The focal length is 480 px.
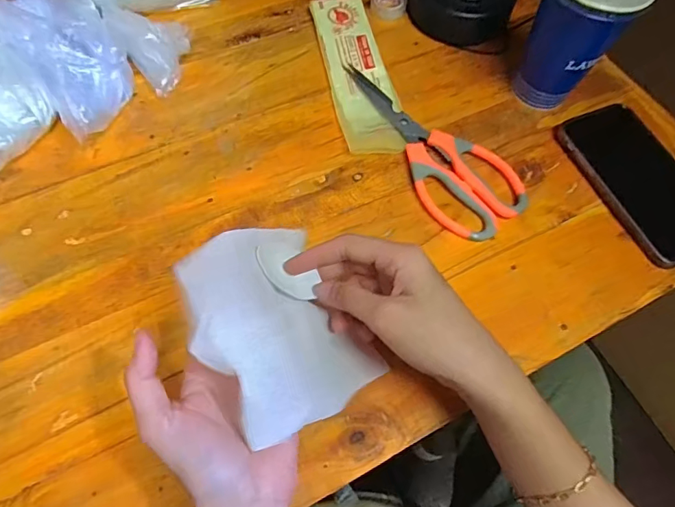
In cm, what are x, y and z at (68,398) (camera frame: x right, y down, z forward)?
(-17.6, 9.5, 31.4)

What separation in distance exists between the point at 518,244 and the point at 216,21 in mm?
363

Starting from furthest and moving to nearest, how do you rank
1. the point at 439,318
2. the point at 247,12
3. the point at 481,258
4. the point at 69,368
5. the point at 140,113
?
1. the point at 247,12
2. the point at 140,113
3. the point at 481,258
4. the point at 69,368
5. the point at 439,318

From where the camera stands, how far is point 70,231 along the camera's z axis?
0.367 metres

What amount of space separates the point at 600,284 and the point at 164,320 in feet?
1.094

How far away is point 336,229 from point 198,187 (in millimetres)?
119

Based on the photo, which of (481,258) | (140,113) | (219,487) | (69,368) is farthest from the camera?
(140,113)

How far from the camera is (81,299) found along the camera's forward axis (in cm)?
34.6

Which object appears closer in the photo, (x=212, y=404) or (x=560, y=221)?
(x=212, y=404)

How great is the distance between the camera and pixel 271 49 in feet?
1.528

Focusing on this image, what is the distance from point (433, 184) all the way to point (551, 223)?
10.2 cm

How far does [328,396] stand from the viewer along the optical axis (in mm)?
290

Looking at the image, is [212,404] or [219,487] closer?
[219,487]

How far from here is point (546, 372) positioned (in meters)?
0.575

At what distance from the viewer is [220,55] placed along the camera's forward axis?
45.8cm

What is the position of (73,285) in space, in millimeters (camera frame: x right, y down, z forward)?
(-194, 24, 351)

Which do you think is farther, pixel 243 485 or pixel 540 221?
pixel 540 221

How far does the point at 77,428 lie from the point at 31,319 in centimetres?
8.8

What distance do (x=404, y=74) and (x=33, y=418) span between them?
40.8 cm

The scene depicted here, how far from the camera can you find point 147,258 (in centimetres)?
36.3

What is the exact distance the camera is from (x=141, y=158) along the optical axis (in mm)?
403

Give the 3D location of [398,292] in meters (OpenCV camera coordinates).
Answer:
(0.036, 0.023, 0.283)

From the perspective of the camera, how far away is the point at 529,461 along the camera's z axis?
269 millimetres
